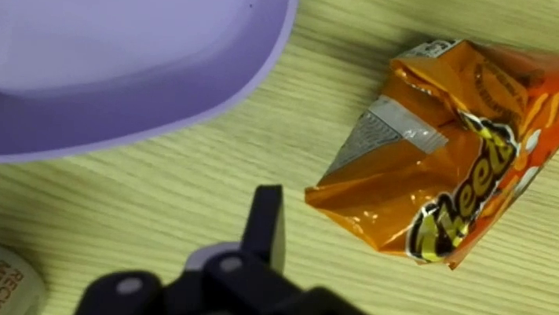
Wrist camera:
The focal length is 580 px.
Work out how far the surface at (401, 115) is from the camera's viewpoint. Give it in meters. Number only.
0.197
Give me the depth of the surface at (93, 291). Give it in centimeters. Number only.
11.1
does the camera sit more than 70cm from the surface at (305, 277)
No
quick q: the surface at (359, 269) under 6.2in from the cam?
No
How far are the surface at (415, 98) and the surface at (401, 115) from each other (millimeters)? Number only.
8
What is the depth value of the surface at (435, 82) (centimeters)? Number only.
18.6
